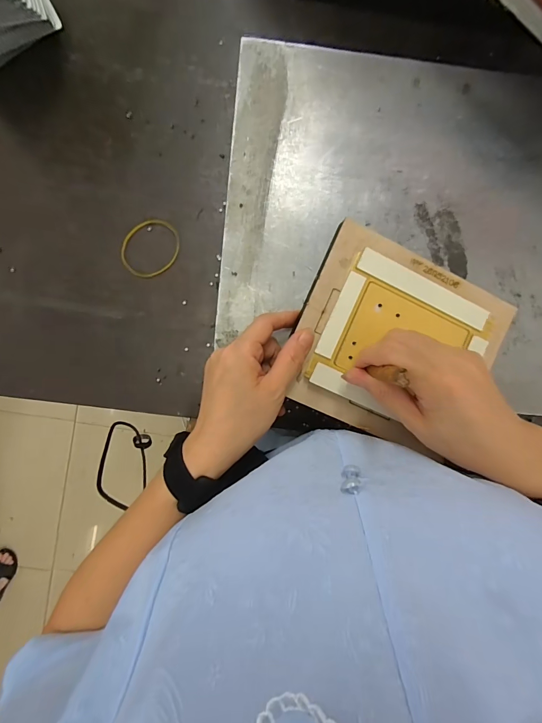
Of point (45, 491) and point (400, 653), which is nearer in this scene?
point (400, 653)

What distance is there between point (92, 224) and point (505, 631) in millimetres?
423

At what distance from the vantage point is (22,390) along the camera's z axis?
33.4 centimetres

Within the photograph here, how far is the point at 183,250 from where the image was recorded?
1.136 feet

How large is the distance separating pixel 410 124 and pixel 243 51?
16.7 cm

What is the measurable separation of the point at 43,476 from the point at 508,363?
1.552 metres

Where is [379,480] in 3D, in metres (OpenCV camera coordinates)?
(0.072, 0.080, 0.230)

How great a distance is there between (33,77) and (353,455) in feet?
1.526

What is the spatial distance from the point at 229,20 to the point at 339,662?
511 millimetres

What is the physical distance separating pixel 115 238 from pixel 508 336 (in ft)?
1.302

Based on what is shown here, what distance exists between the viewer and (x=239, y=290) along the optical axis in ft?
1.049

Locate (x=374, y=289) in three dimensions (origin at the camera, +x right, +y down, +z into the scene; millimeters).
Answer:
(87, -61, 289)

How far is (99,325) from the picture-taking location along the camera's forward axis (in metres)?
0.340

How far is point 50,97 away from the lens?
0.339 m

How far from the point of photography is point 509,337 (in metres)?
0.336

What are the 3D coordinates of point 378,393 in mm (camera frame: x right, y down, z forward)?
(80, 24, 258)

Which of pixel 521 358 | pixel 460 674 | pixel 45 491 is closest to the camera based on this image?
pixel 460 674

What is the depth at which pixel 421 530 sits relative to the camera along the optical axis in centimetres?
19.3

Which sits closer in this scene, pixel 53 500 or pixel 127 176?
pixel 127 176

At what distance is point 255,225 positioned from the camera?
1.052 feet

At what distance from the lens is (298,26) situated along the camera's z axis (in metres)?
0.346

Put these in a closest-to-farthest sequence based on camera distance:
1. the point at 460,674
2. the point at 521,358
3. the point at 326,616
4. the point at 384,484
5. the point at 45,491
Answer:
the point at 460,674, the point at 326,616, the point at 384,484, the point at 521,358, the point at 45,491

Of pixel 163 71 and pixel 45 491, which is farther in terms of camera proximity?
pixel 45 491
